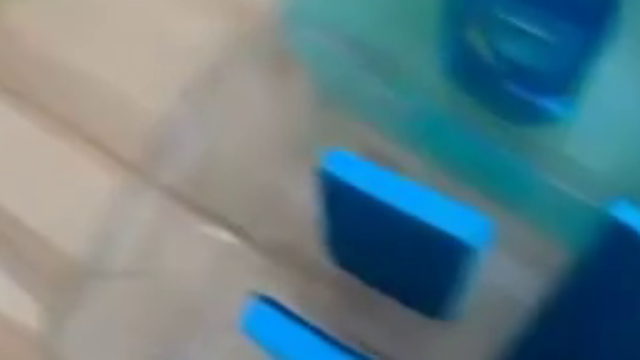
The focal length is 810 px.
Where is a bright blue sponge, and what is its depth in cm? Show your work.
Pixel: (408, 239)
Edges: (323, 201), (470, 272)
Span in pixels = sqrt((470 - 323)**2 + (272 - 201)**2) = 163 px
Physical span ~ 6.4 cm
Distance = focal length * physical span / span in pixels = 810 * 6.4 / 163 = 31.8 cm
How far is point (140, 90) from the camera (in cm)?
42.9
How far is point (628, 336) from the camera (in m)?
0.307
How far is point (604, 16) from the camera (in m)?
0.311
